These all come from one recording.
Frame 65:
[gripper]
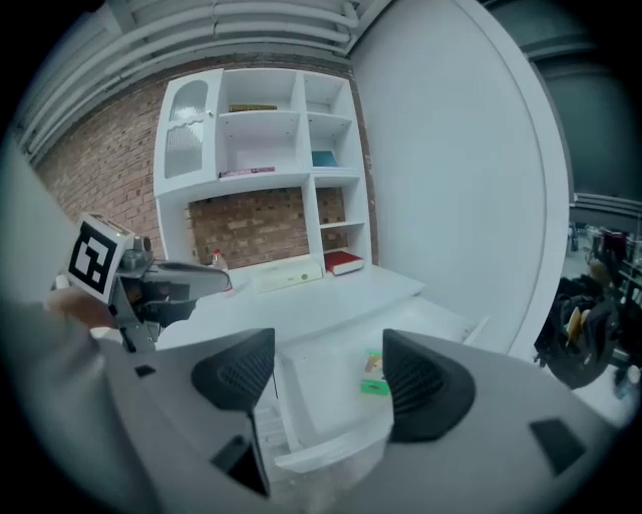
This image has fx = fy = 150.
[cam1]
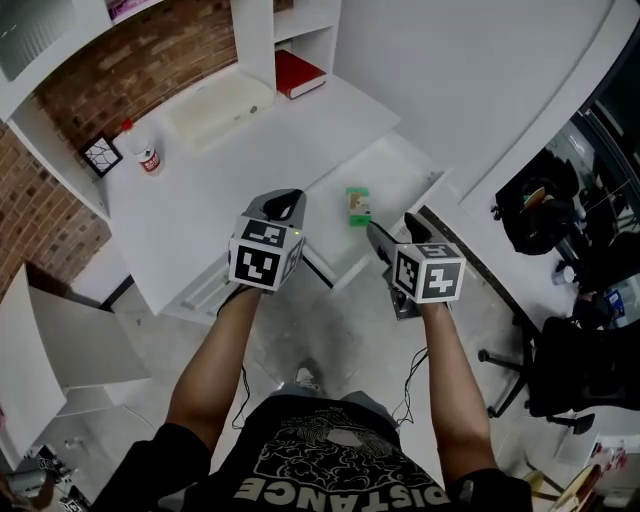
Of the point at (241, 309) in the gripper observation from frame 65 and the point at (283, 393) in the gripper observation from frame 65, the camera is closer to the point at (283, 393) in the gripper observation from frame 65.
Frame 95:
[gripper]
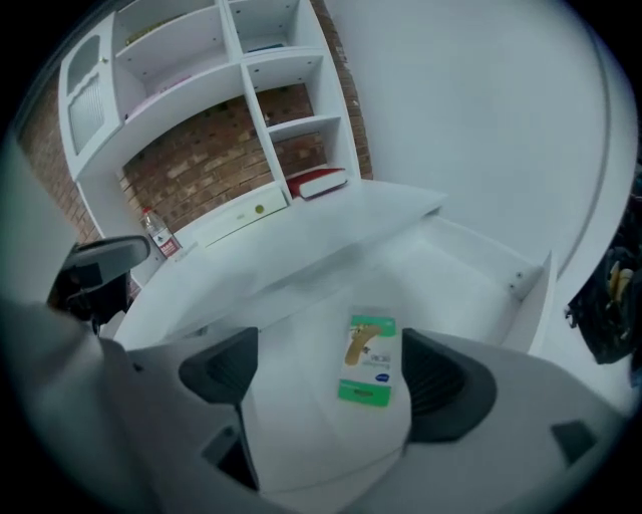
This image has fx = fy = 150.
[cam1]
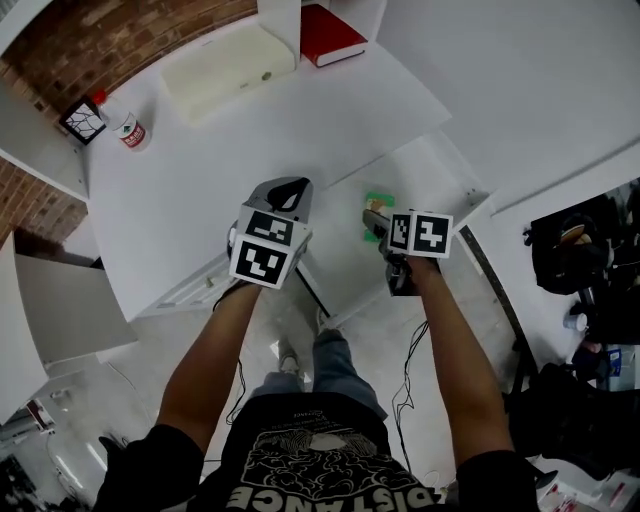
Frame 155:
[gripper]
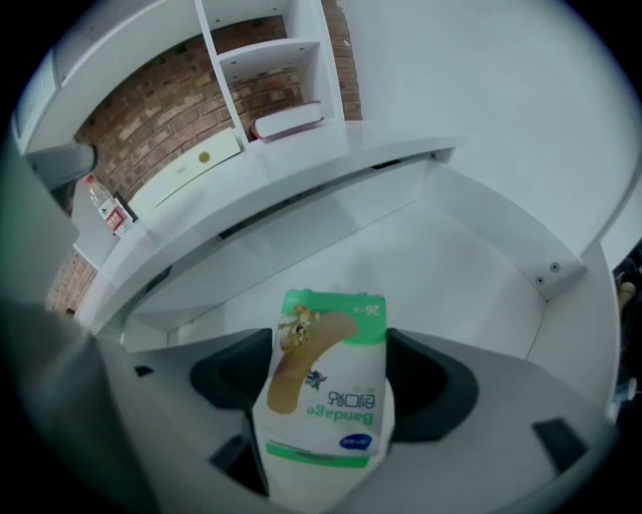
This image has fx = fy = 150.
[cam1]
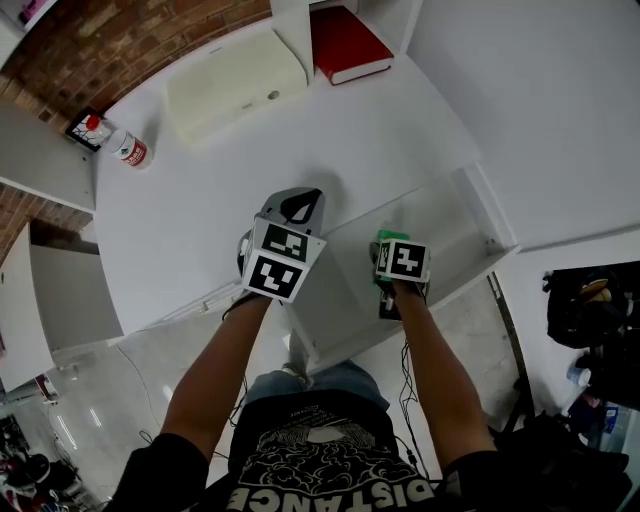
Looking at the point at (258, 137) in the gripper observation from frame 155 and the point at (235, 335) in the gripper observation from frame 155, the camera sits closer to the point at (235, 335) in the gripper observation from frame 155.
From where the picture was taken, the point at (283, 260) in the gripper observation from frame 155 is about 19.9 centimeters away.
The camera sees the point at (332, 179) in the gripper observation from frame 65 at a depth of 73.8 centimeters.
